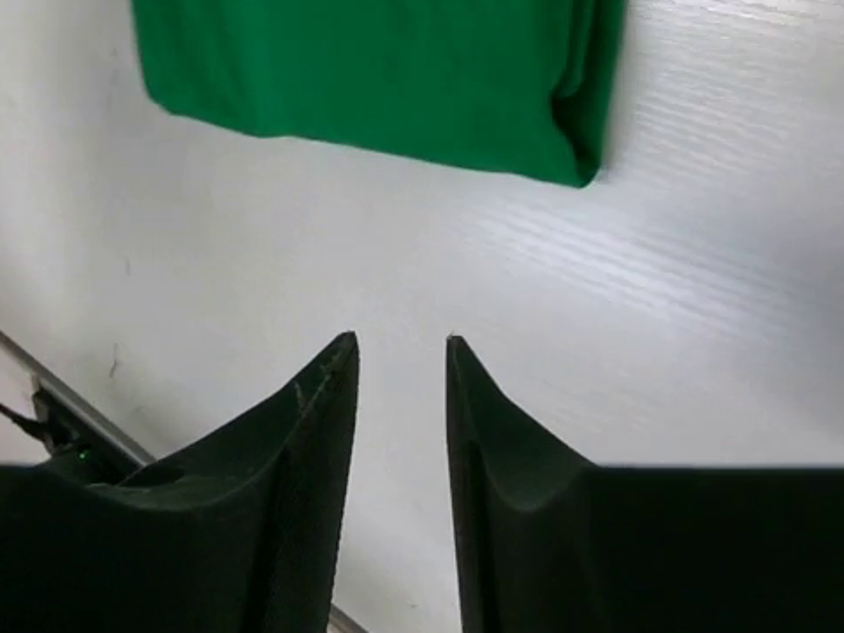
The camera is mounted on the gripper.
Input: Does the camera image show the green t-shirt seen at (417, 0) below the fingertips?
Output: no
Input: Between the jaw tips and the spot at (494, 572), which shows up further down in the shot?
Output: the spot at (494, 572)
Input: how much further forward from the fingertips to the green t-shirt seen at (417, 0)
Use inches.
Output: 5.1 in
